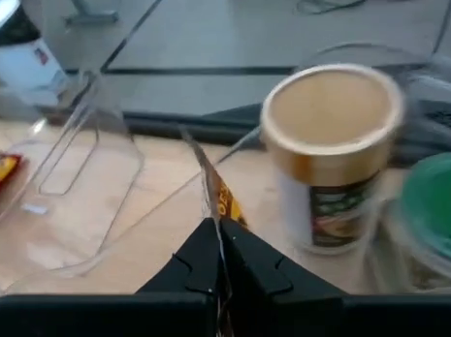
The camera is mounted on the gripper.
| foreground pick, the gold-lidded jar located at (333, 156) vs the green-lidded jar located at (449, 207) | green-lidded jar |
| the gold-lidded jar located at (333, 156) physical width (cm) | 6.1 |
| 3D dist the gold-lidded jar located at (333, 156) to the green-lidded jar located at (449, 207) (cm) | 4.2 |
